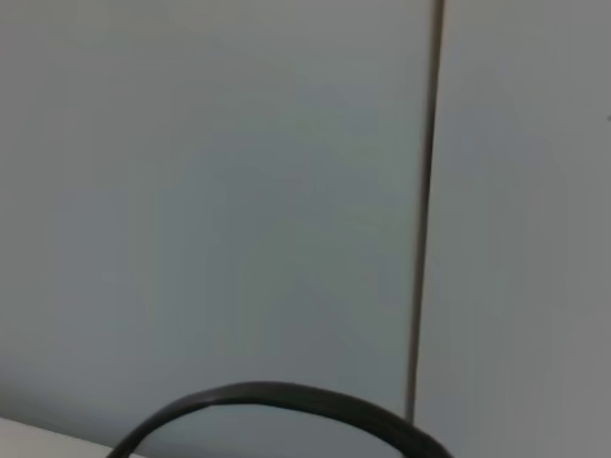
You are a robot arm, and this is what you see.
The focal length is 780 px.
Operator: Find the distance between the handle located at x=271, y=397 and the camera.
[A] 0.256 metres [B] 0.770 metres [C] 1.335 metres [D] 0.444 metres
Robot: D
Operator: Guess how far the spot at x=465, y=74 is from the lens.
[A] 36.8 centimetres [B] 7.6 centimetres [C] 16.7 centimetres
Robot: A
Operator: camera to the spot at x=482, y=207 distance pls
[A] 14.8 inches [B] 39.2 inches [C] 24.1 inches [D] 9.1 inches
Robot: A
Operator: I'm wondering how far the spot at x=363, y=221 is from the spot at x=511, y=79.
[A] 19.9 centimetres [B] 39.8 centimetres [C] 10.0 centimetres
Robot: C
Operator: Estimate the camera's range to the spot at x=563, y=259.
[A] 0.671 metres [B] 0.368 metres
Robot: B
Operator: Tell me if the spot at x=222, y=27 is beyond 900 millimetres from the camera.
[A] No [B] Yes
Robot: A
